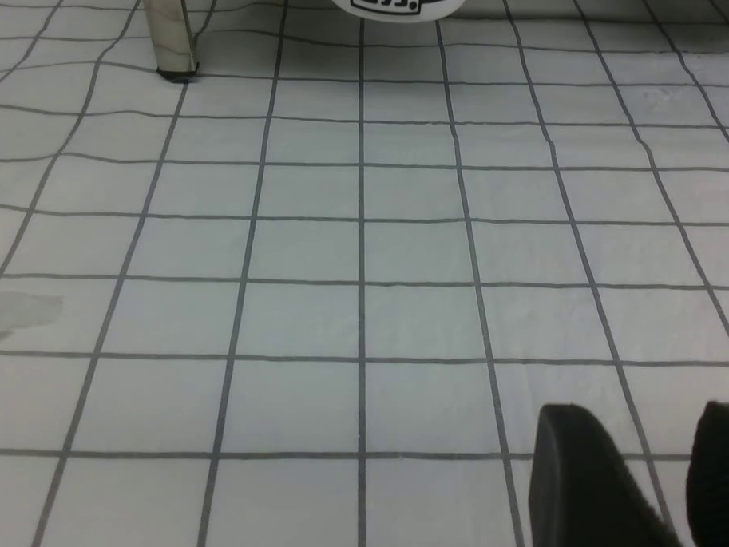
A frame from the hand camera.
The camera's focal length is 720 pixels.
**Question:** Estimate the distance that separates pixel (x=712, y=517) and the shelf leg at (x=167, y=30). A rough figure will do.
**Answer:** 333 millimetres

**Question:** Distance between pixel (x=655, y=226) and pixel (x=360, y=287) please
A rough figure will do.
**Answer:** 130 millimetres

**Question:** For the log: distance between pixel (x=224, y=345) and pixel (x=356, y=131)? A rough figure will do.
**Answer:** 144 millimetres

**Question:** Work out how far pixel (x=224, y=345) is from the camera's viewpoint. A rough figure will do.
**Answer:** 244 millimetres

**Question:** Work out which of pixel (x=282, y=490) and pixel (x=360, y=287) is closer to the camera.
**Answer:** pixel (x=282, y=490)

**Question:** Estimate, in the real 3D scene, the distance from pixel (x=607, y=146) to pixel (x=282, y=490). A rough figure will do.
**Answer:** 232 millimetres

